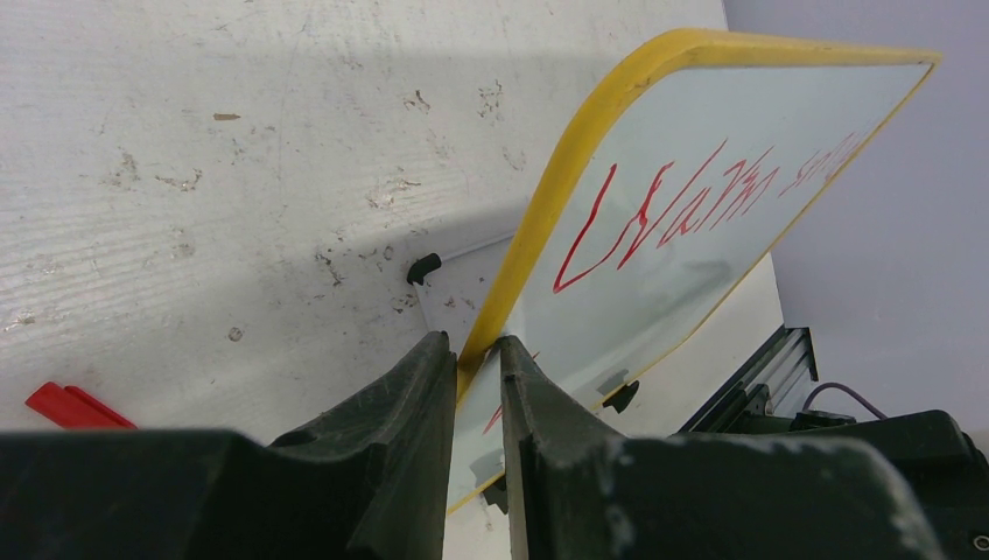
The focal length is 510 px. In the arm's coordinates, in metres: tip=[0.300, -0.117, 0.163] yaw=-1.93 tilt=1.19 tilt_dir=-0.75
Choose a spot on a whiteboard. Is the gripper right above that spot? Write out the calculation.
Whiteboard: at (736, 133)
Where the gripper would land: (474, 344)
Error right in the image ≈ 0.059 m
Error up in the image ≈ 0.066 m
Image right, in the arm's axes = (cos(yaw), sin(yaw)) = (cos(-1.93), sin(-1.93)) = (-0.352, -0.936)
Image up, in the arm's axes = (-sin(yaw), cos(yaw)) = (0.936, -0.352)
Move = error right · image right + error up · image up = 0.059 · (-0.352, -0.936) + 0.066 · (0.936, -0.352) = (0.041, -0.078) m
New position = tip + move = (0.300, -0.117) + (0.041, -0.078) = (0.341, -0.195) m
Distance to move = √(0.041² + (-0.078)²) = 0.088 m
Lined up (within 0.02 m)? 0.088 ≥ 0.02, so no
